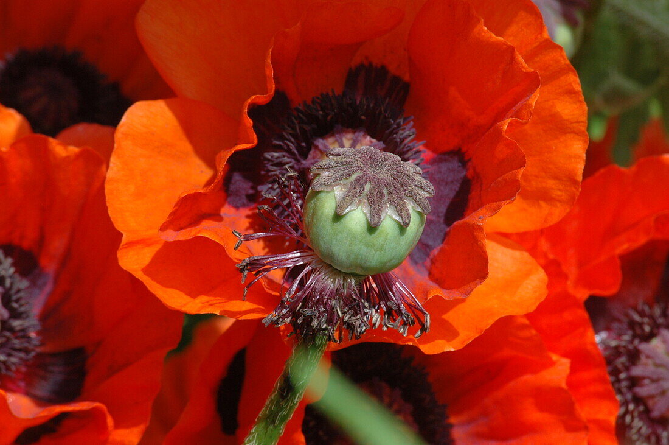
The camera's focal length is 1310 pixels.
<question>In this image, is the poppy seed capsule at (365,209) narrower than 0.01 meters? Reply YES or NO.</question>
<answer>NO</answer>
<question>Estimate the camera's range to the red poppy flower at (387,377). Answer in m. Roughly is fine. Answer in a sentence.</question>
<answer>Relative to the camera, the red poppy flower at (387,377) sits at a depth of 0.34 meters.</answer>
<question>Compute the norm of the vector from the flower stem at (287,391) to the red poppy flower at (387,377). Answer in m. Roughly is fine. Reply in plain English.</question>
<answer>Straight-line distance, the flower stem at (287,391) to the red poppy flower at (387,377): 0.08 meters.</answer>
